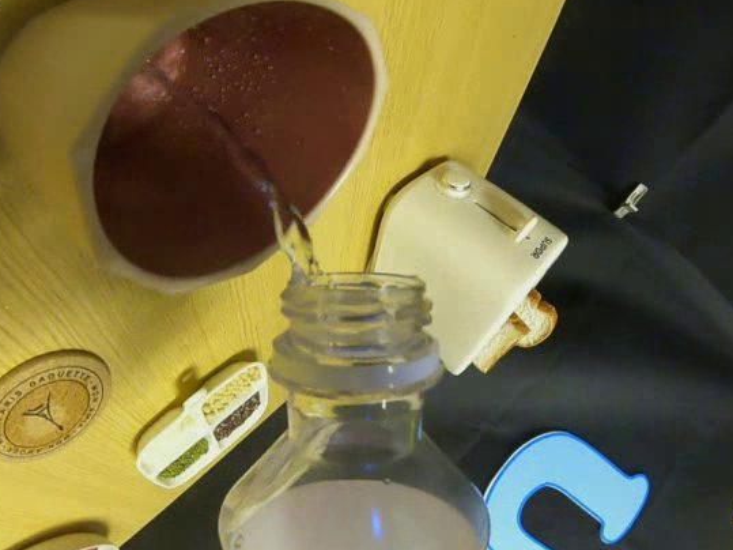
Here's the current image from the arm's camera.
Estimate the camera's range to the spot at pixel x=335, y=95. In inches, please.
4in.
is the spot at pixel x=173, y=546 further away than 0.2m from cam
Yep.
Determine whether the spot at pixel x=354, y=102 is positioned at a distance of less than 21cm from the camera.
Yep.
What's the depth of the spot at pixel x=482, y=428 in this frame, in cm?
66cm.
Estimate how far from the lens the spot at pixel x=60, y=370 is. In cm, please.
19cm.
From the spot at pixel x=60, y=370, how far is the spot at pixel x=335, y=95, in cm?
20cm.
